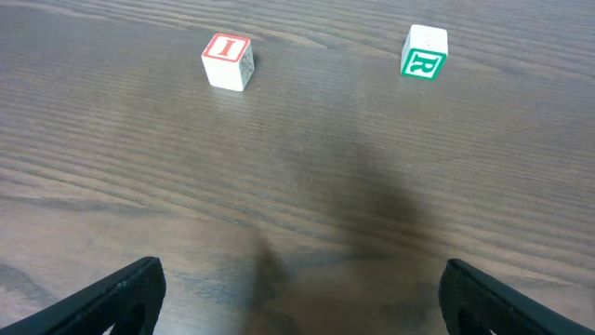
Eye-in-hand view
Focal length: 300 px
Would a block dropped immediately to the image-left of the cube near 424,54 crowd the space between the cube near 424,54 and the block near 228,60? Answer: yes
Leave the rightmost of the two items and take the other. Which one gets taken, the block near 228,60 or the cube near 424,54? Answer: the block
